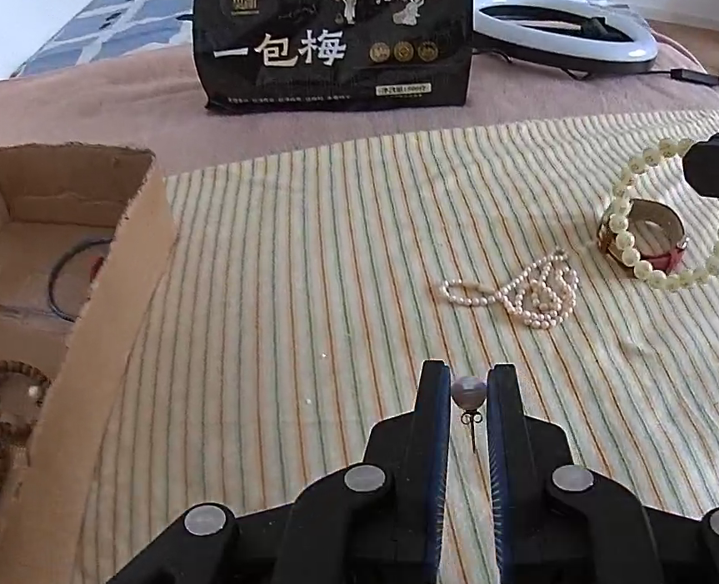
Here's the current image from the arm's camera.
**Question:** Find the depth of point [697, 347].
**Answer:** 242 millimeters

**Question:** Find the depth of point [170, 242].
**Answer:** 306 millimeters

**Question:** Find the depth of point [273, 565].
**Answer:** 73 millimeters

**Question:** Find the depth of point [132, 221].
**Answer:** 244 millimeters

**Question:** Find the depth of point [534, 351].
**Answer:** 251 millimeters

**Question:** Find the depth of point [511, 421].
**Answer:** 94 millimeters

